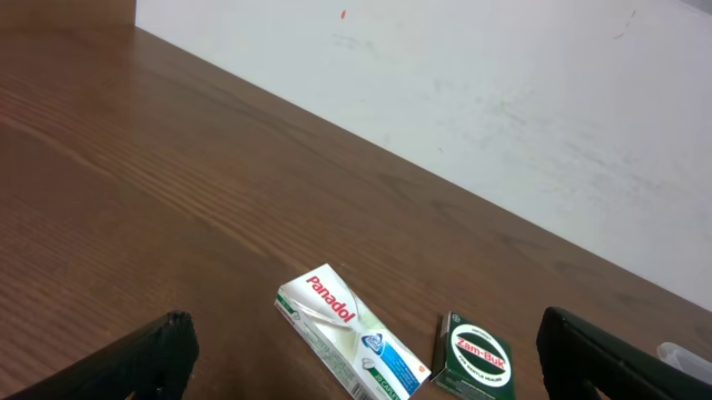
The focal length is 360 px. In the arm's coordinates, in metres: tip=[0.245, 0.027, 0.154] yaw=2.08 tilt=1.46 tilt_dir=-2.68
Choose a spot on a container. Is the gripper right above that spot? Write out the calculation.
Container: at (688, 355)
Going straight down, the gripper lands: below the picture
Gap right in the picture ≈ 0.303 m
Gap up in the picture ≈ 0.107 m
Picture right, in the arm's axes = (cos(yaw), sin(yaw)) = (cos(2.08), sin(2.08)) = (-0.487, 0.873)
Picture up, in the arm's axes = (-sin(yaw), cos(yaw)) = (-0.873, -0.487)
Move = gap right × picture right + gap up × picture up = 0.303 × (-0.487, 0.873) + 0.107 × (-0.873, -0.487) = (-0.241, 0.212) m
New position = tip + move = (0.245, 0.027) + (-0.241, 0.212) = (0.004, 0.239) m
Length of the move = √((-0.241)² + 0.212²) = 0.321 m
Lined up (within 0.02 m)? 0.321 ≥ 0.02, so no
